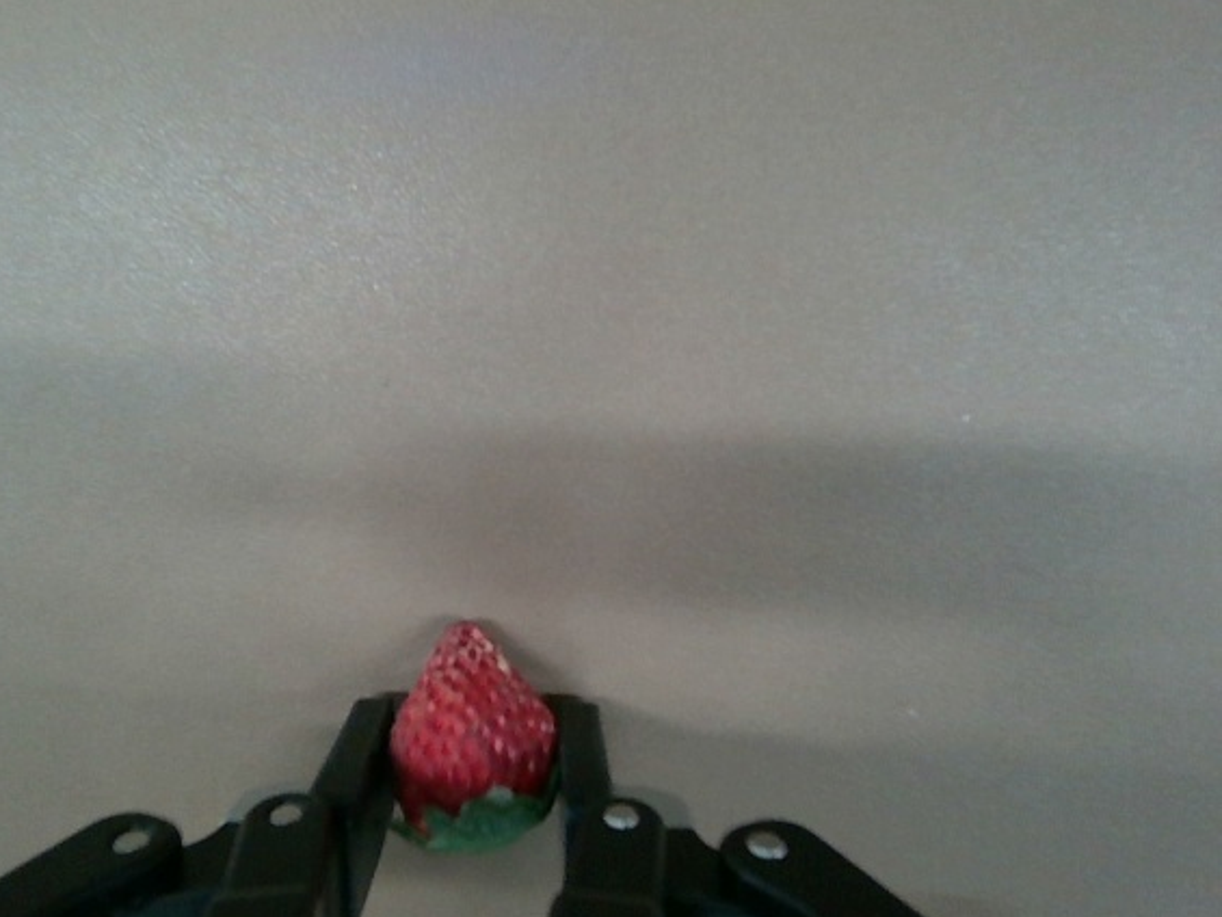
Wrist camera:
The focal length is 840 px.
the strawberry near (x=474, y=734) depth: 0.137 metres
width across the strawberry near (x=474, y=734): 0.028 metres
